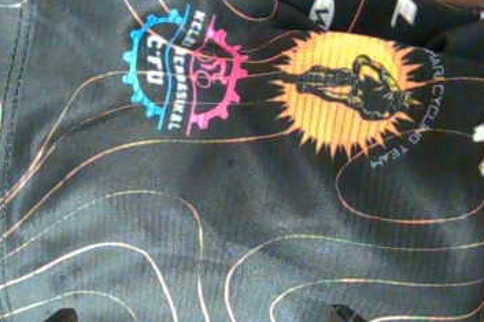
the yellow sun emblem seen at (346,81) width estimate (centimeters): 3.8
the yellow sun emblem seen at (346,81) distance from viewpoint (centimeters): 13.2
